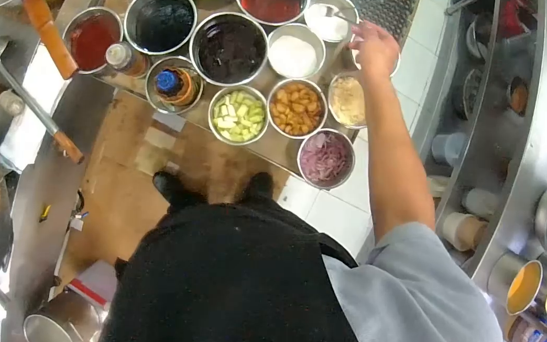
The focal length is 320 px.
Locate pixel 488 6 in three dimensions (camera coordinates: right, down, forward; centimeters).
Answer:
(100.6, -71.4, 106.8)

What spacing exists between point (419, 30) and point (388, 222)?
1494 mm

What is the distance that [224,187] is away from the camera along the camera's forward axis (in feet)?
4.75

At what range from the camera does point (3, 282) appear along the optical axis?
2.191ft

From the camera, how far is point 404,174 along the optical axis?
17.25 inches

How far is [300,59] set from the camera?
26.73 inches

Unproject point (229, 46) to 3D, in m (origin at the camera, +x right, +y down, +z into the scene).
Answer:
(-0.084, -0.255, 0.626)

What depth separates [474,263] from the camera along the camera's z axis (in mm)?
757

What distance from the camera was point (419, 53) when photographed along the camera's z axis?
153.6 cm

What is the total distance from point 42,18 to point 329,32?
1.910 ft

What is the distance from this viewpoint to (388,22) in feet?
4.76

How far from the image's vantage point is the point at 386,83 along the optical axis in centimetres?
50.6

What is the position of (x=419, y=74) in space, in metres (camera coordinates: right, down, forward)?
(0.793, -0.504, 1.545)

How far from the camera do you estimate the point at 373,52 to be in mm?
525
